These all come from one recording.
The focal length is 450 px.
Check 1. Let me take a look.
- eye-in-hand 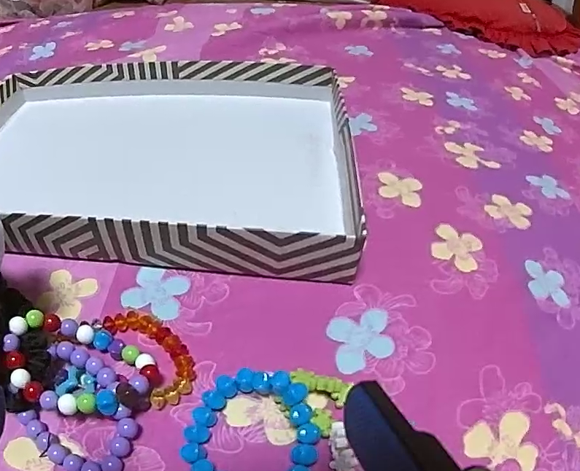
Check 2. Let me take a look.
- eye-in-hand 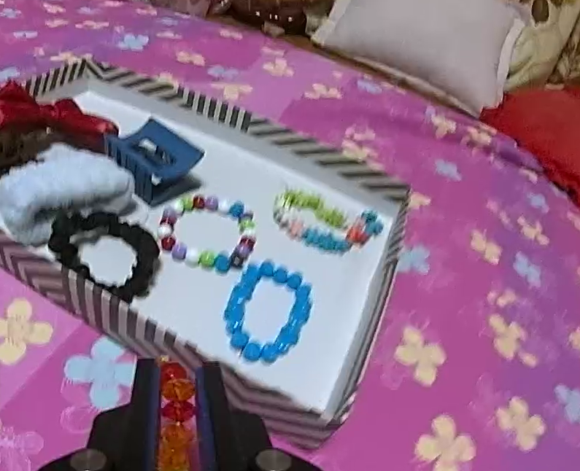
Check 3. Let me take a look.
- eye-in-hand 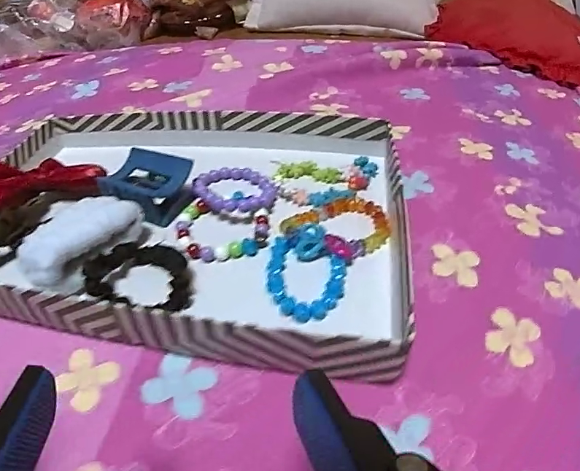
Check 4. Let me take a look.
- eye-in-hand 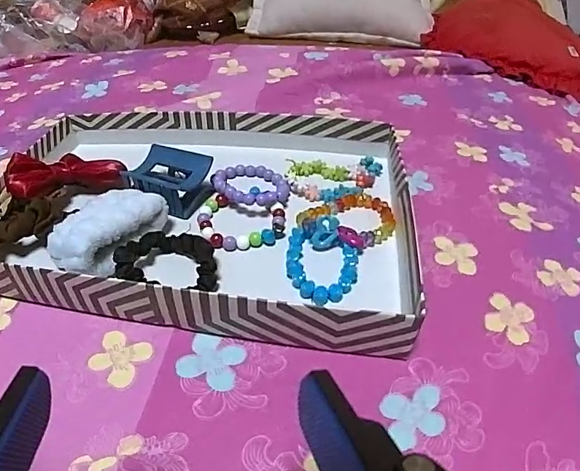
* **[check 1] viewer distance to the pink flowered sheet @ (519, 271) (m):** 0.28
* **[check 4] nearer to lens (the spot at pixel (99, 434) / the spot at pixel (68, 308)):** spot at pixel (99, 434)
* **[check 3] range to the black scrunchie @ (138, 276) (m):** 0.27
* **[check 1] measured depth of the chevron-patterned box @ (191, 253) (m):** 0.24
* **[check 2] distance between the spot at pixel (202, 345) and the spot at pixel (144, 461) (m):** 0.16
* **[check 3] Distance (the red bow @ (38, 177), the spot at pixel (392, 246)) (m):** 0.28
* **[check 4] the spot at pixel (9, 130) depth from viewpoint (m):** 0.50
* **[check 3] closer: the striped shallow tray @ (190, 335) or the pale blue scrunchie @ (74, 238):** striped shallow tray
